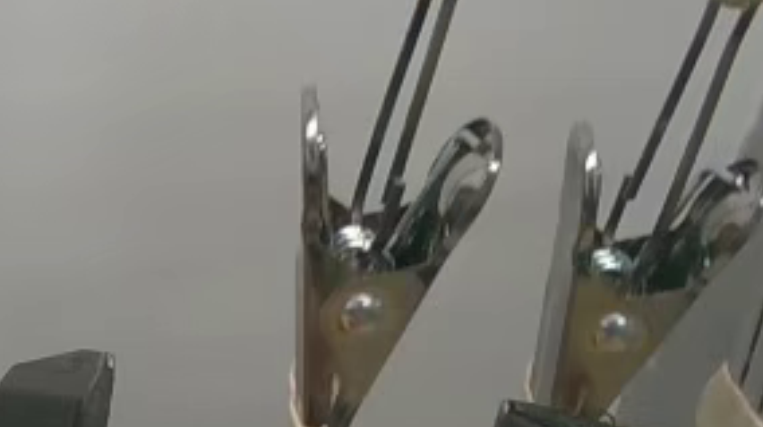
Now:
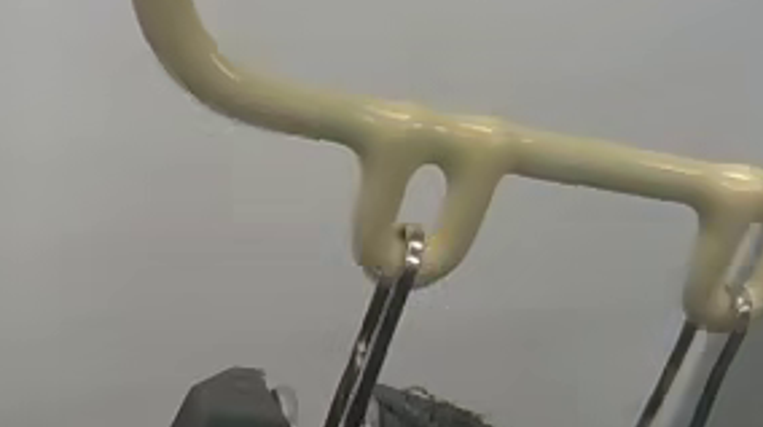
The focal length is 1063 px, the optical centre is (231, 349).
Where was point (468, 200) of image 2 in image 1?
moved
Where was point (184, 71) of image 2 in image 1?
moved
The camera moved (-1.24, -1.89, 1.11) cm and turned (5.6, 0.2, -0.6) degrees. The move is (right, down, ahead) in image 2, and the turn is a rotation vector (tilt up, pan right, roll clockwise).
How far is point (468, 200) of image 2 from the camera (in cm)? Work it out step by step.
Match in image 1: it moved, so can't triangulate
Depth by eye ≈ 13.1 cm
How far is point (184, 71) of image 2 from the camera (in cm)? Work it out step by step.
Match in image 1: it moved, so can't triangulate
Depth by eye ≈ 12.1 cm
